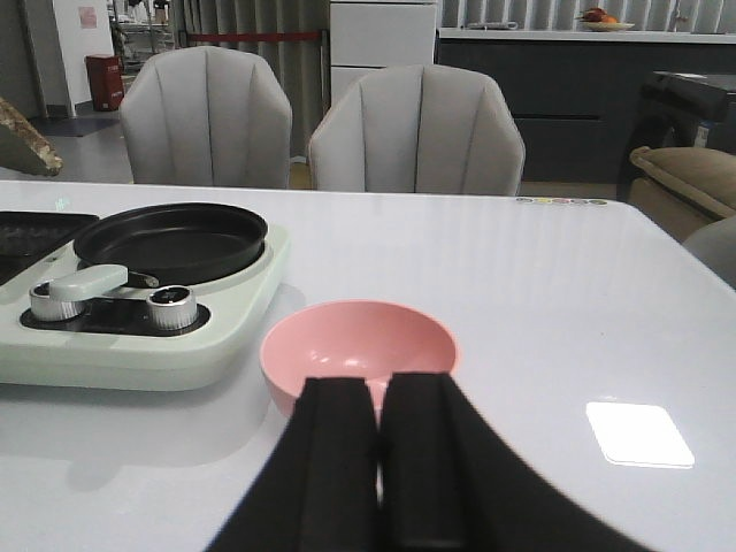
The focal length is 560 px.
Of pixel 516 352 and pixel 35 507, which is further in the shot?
pixel 516 352

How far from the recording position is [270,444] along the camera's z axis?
0.376m

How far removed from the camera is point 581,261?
2.176 ft

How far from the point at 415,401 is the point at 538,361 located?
398 millimetres

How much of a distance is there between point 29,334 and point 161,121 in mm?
1415

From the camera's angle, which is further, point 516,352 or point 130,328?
point 516,352

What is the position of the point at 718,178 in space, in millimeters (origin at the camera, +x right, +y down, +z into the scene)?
(804, -191, 1300)

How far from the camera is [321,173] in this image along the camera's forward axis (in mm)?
1261

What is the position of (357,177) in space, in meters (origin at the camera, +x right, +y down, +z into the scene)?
(-0.019, -0.198, 1.311)

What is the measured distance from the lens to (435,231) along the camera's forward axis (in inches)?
29.36

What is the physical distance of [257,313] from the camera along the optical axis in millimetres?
439

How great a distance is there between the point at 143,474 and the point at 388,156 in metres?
1.067

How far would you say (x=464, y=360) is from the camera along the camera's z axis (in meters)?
0.470

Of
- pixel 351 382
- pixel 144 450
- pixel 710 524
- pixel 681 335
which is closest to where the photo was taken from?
pixel 351 382

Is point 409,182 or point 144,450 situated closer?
point 144,450

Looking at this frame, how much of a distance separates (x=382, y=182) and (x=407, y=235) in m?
0.625

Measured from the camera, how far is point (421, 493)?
0.263ft

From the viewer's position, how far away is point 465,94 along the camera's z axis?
1.275 meters

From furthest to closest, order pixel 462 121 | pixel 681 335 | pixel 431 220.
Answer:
pixel 462 121 → pixel 431 220 → pixel 681 335

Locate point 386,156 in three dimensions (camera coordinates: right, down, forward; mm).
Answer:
(51, -249, 1329)

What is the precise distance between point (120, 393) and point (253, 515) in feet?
1.287

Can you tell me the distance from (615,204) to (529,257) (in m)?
0.275

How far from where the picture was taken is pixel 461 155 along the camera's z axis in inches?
50.63
